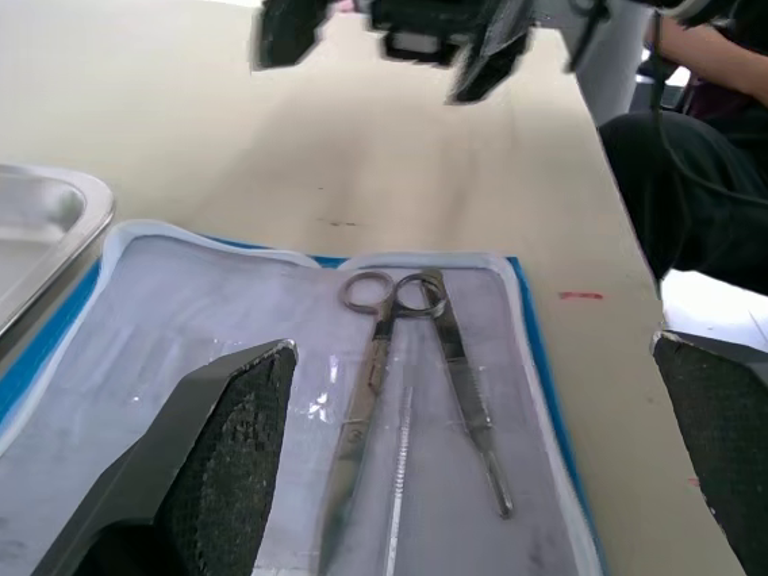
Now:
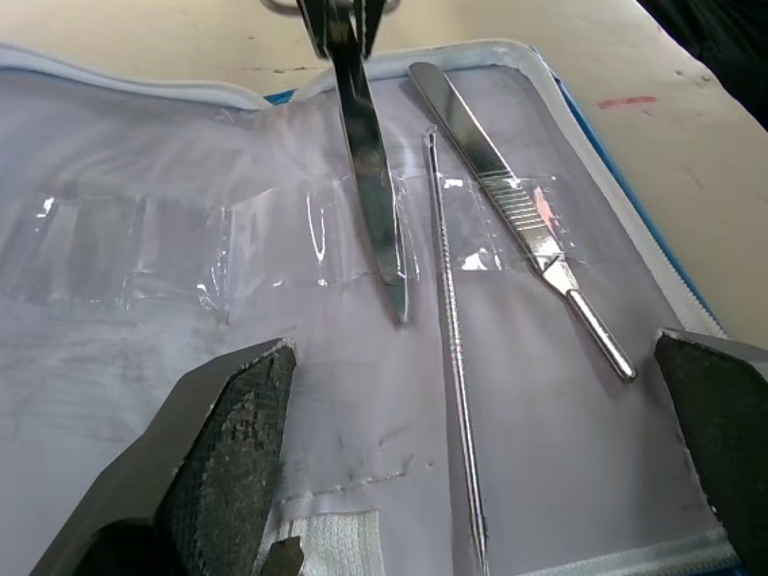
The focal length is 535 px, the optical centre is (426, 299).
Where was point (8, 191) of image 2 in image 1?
[143, 323]
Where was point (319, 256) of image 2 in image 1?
[332, 401]
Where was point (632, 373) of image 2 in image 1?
[512, 513]
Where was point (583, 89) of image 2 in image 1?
[554, 280]
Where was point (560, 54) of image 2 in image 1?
[541, 248]
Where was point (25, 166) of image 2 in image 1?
[155, 305]
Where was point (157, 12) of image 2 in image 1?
[255, 168]
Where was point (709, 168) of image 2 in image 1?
[619, 364]
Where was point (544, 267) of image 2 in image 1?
[473, 432]
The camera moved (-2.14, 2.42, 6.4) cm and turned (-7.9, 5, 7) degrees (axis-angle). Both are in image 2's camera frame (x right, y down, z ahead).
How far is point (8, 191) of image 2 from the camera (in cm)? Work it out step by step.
Match in image 1: (143, 323)
Lens distortion: too large to triangulate
Depth by eye ≈ 13.7 cm
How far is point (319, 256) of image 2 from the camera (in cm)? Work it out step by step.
Match in image 1: (332, 401)
Lens distortion: small
Corrected for the turn = (332, 401) rotated by (7.9, -5, -7) degrees = (294, 341)
Disparity in y = 341 - 256 = 85 px
Pixels from centre = 341 - 299 = 42 px
Depth = (focal length · move down - pixels from centre · move ahead) / disparity = (535 · 2.42 - 42 · 6.4) / 85 = (1294.7 - 268.8) / 85 = 1025.9 / 85 = 12.1 cm
